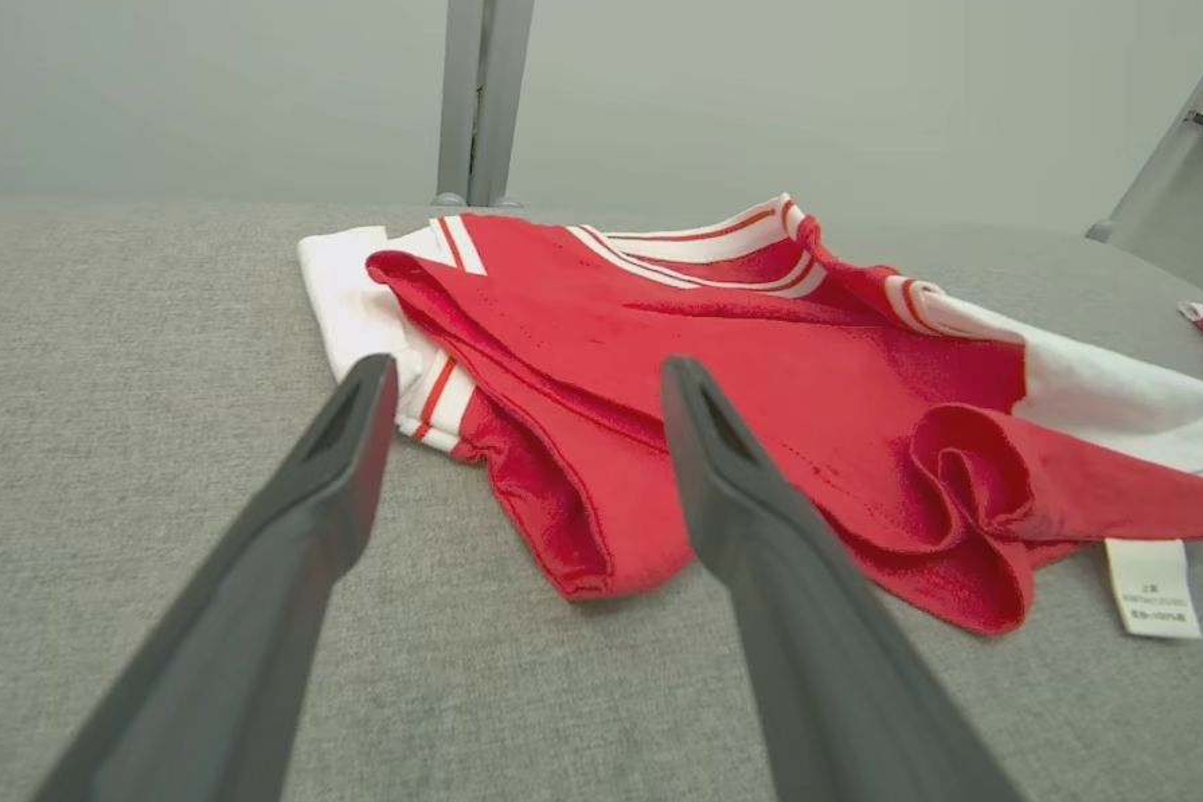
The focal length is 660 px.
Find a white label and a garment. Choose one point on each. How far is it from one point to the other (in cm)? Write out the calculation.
White label: at (1145, 562), depth: about 20.9 cm
Garment: at (984, 445), depth: about 20.7 cm
Gap across the image: about 7.2 cm
Depth gap = 20.9 - 20.7 = 0.2 cm
Straight-line distance = sqrt(gap across the image^2 + depth gap^2) = sqrt(7.2^2 + 0.2^2) = 7.2 cm
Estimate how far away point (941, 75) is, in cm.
74.1
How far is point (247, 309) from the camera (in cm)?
27.1
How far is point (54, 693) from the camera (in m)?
0.147
